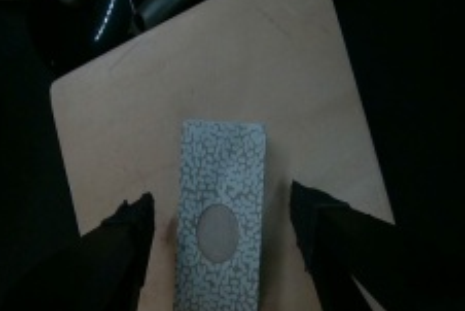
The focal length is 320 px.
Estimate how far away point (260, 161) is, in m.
0.126
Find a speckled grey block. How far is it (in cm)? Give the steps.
Position in the image: (221, 258)
Edges: (179, 230), (260, 234)
Size in pixels = √((260 - 179)² + (234 - 230)²) = 81 px
Physical size ≈ 3.2 cm
Depth = focal length × physical size / size in pixels = 320 × 3.2 / 81 = 12.6 cm
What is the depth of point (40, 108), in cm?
30.3
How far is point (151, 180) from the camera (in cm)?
16.5
